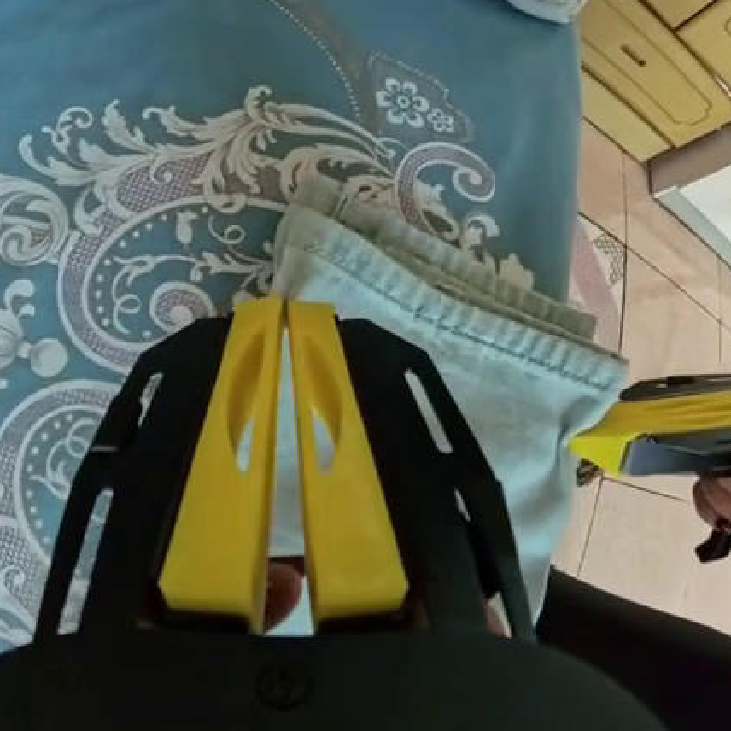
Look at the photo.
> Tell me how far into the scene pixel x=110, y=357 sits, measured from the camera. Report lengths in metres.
I'd estimate 0.243 m.
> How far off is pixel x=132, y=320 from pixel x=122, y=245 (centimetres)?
Around 4.5 cm, point to point.
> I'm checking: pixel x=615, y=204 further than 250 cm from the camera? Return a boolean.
false
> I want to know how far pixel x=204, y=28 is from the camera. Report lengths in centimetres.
Close to 27.5 cm.
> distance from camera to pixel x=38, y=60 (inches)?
Close to 8.8 in.
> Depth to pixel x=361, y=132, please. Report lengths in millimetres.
I'd say 320 mm.
